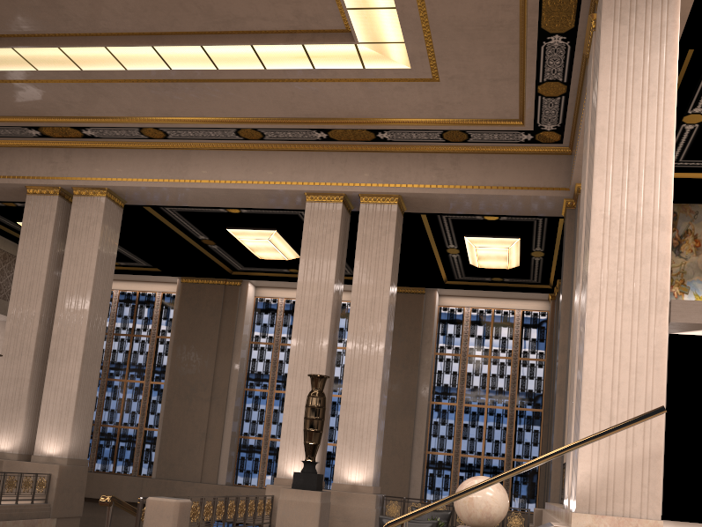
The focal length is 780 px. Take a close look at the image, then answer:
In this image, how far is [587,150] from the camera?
8.29m

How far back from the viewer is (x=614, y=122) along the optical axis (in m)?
7.22

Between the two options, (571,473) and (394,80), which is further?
(394,80)

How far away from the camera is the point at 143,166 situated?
15.5 meters

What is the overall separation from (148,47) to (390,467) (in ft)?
38.9

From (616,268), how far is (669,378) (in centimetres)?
1419

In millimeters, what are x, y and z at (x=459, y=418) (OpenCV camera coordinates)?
(2875, 4091, 20202)

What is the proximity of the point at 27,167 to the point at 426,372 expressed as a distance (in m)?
10.5

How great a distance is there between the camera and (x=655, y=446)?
633 centimetres

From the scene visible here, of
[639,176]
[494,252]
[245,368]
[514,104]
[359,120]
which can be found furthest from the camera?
[245,368]

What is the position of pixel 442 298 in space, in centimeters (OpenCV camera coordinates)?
(251, 96, 2122)

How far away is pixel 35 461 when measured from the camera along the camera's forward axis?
14.4m

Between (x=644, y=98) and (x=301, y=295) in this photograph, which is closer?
(x=644, y=98)

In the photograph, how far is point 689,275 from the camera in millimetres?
12984

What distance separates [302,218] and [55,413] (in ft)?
20.6

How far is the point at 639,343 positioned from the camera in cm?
660

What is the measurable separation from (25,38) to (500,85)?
7.32m

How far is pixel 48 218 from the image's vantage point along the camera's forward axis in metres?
15.8

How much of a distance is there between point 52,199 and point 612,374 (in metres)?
12.6

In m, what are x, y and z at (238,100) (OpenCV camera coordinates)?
(-1.89, -2.71, 13.66)

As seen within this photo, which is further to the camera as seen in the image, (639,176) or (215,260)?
(215,260)

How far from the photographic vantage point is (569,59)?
440 inches

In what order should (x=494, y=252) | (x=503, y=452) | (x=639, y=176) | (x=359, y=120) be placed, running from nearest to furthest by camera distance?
(x=639, y=176)
(x=359, y=120)
(x=494, y=252)
(x=503, y=452)
